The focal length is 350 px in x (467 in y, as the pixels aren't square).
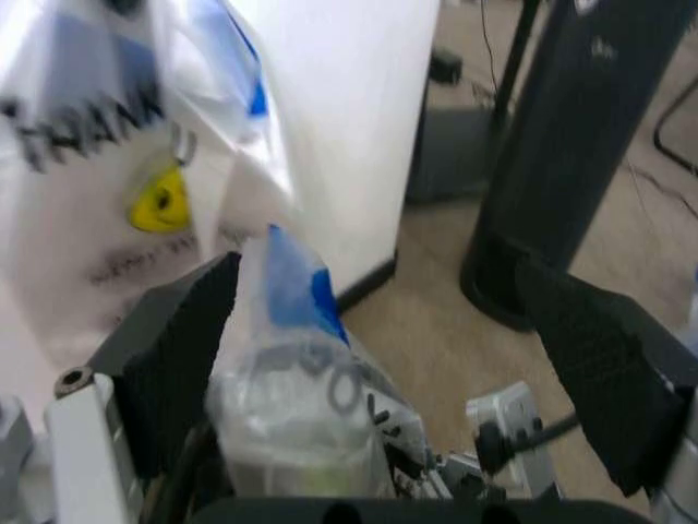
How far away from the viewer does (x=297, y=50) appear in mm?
467

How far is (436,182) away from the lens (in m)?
1.154

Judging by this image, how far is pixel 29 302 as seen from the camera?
1.185 ft

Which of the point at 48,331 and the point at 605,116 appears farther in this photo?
the point at 605,116

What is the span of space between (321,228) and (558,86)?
0.480m

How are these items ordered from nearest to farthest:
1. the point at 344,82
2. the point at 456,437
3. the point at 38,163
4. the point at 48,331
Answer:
the point at 38,163 → the point at 48,331 → the point at 344,82 → the point at 456,437

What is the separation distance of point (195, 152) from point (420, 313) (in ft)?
2.120

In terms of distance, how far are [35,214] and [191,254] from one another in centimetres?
16.7

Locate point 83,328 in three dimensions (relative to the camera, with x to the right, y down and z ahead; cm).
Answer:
(-31.1, 5.5, 41.3)

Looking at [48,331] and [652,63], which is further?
[652,63]

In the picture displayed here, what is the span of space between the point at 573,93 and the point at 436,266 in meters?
0.446

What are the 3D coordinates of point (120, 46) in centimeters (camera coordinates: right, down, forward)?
(-20.7, -15.0, 31.9)

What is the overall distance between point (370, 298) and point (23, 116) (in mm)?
685

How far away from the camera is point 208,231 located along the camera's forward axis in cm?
33.3

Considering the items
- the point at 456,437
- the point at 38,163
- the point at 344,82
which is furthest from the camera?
the point at 456,437

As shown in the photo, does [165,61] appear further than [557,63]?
No

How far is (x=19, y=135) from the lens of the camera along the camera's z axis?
29.6cm

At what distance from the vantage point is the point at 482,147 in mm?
1338

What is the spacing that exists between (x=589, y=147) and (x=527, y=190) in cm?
12.1

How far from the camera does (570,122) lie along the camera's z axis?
65.4 centimetres

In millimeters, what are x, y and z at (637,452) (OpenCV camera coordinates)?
(65, 31, 79)

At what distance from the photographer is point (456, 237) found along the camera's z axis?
3.502 ft

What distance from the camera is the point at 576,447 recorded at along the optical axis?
2.220ft
